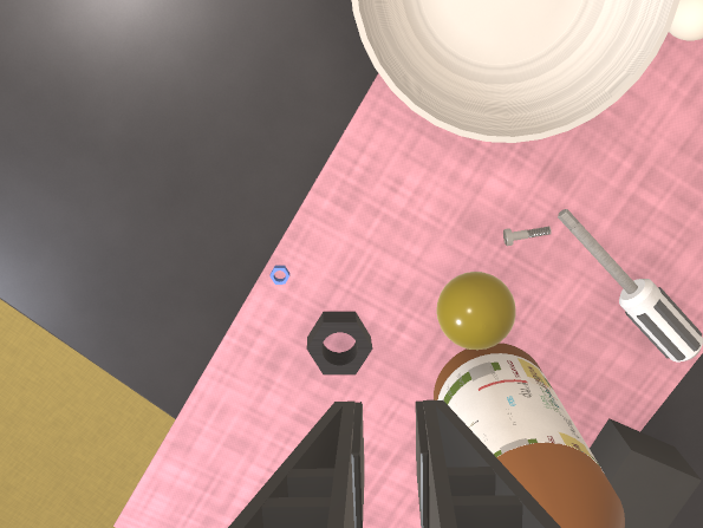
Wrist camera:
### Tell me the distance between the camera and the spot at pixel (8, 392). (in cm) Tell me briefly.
Estimated at 127.5 centimeters.

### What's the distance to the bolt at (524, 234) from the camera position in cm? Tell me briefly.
Looks like 41.0 centimeters.

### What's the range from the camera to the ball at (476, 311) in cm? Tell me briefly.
The ball at (476, 311) sits about 38.7 centimeters away.

